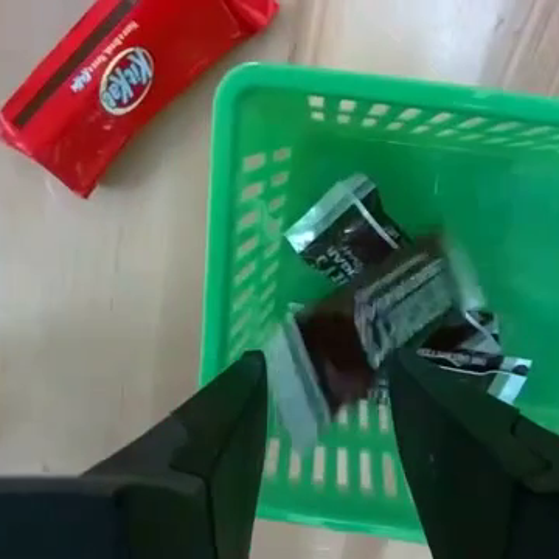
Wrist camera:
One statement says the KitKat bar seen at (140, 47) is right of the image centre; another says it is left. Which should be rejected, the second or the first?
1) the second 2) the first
2

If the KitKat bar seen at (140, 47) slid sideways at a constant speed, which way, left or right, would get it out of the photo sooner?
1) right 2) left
2

